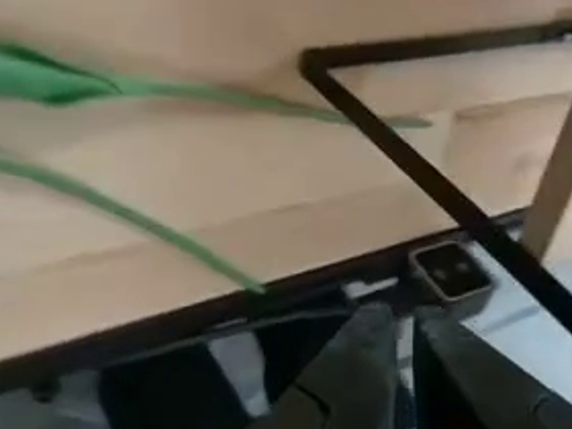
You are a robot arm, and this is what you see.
- Along the viewing direction, how far away is pixel (477, 360)?
- 8.0 centimetres.
- For this image, determine the depth of pixel (313, 258).
- 38.9 centimetres.
- What's the distance to pixel (9, 156) from the camera position?
- 26.2 centimetres.
- depth from camera for pixel (101, 258)
- 31.3 centimetres.
- is pixel (509, 258) more distant from the lens than pixel (256, 246)
- No.
